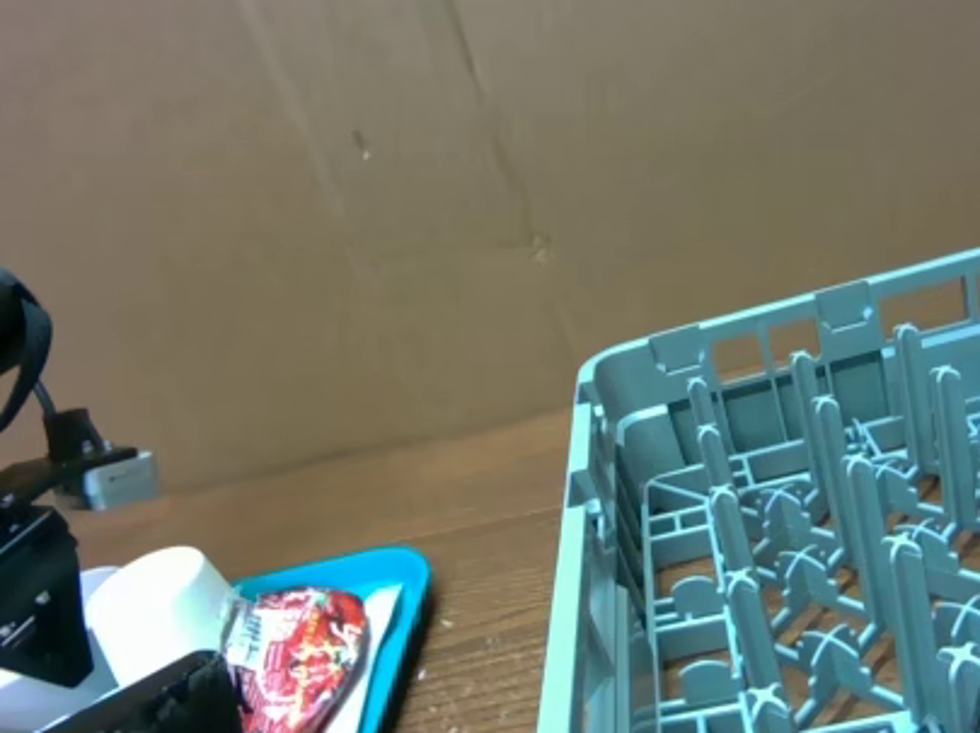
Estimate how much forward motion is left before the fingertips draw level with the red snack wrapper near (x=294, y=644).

about 23.3 cm

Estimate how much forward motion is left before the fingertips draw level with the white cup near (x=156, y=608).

about 22.8 cm

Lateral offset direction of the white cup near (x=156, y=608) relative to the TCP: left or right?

left

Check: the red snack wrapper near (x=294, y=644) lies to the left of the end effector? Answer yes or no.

yes

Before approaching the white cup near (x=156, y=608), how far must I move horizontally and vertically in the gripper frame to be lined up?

left: 21.9 cm, down: 17.3 cm

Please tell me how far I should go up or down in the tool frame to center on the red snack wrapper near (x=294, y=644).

down: 19.8 cm

